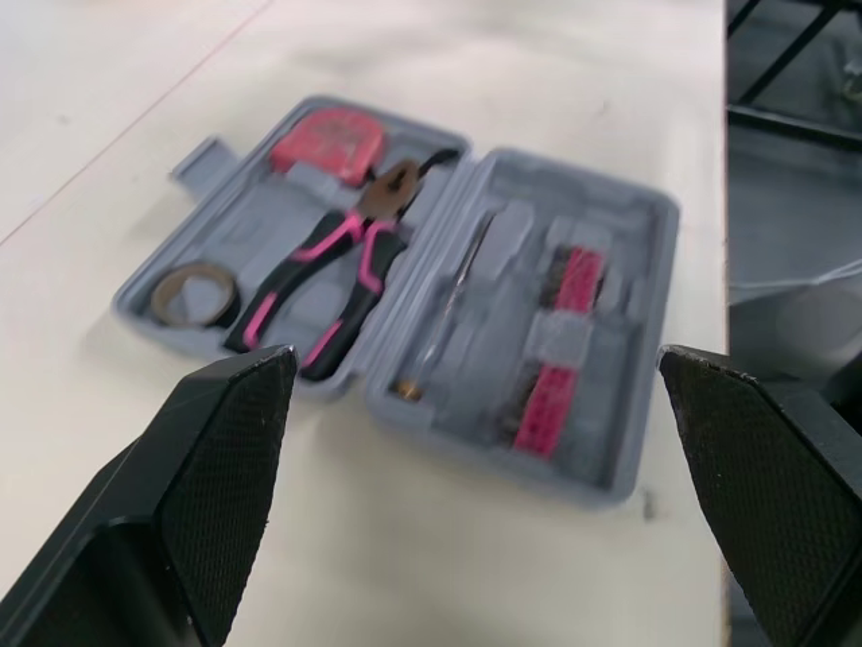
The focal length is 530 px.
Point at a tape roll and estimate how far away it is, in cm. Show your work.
Position in the image: (169, 289)
Edge pixels: (152, 293), (239, 295)
Size in pixels = √((239 - 152)² + (295 - 293)²) = 87 px
Physical size ≈ 4.2 cm
Depth = focal length · physical size / size in pixels = 530 · 4.2 / 87 = 25.6 cm
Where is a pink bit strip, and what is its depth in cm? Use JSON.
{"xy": [354, 223], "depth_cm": 28.3}
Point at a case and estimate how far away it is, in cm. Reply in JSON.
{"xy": [256, 212], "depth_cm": 29.3}
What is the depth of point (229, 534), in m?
0.070
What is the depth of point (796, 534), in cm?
6.5
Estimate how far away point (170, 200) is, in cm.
30.8
